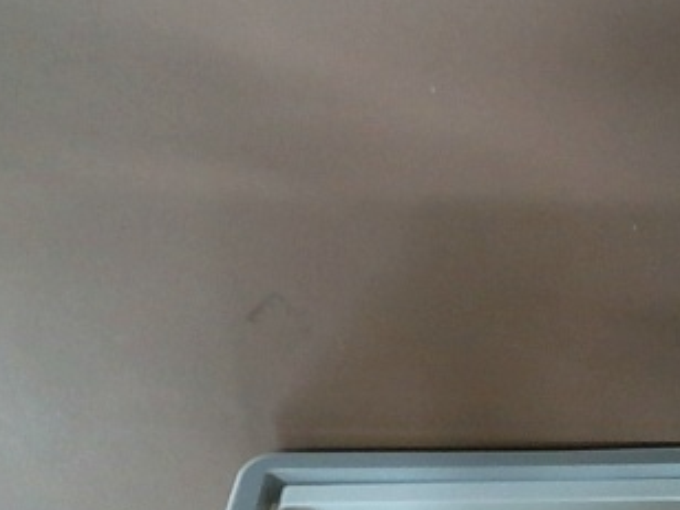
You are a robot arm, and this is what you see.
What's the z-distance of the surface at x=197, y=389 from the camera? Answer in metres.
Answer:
0.40m
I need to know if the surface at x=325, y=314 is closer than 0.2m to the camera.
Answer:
no
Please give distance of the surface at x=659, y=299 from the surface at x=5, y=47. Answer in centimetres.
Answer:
27cm
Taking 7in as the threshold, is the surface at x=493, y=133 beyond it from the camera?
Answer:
yes
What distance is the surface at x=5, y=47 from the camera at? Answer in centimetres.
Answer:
33cm
